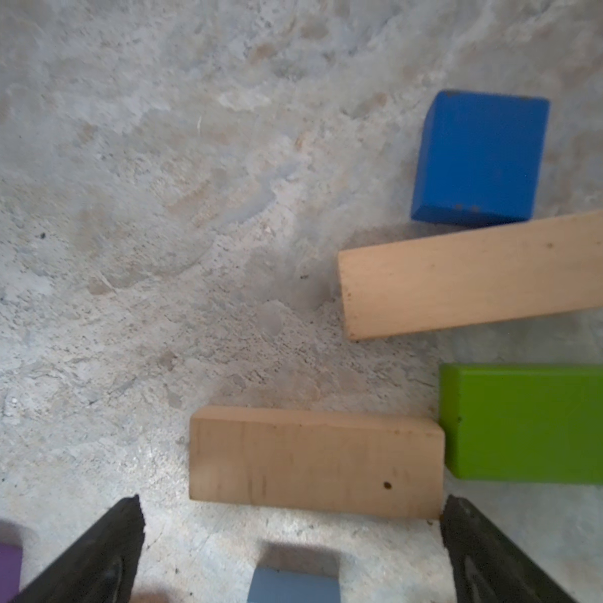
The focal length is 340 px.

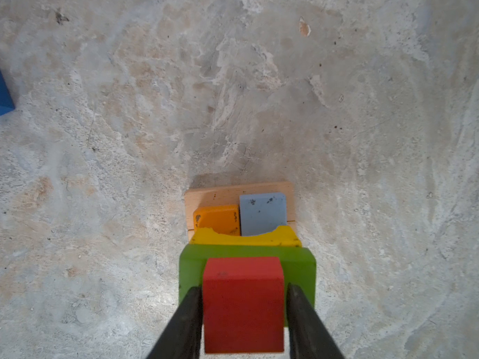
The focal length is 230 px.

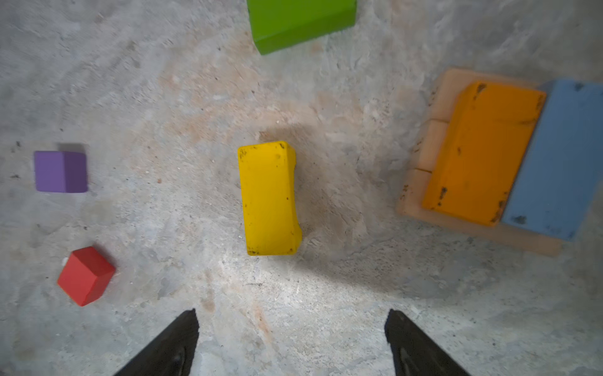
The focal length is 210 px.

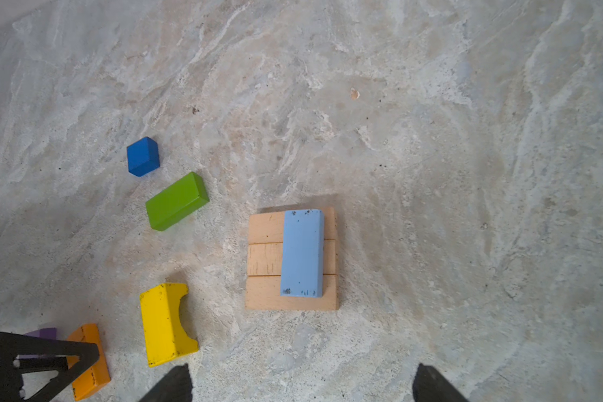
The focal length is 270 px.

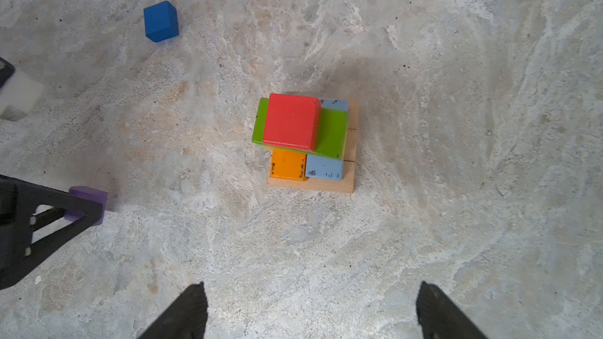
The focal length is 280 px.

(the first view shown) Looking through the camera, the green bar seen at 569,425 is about 95mm away.
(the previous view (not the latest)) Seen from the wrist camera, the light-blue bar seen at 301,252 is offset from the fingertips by 2mm to the right.
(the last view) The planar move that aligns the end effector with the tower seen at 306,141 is 1mm to the left and 13mm up.
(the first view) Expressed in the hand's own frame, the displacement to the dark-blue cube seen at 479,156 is 54mm to the right, 84mm up and 42mm forward.
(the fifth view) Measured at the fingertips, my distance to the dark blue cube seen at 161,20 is 297mm.
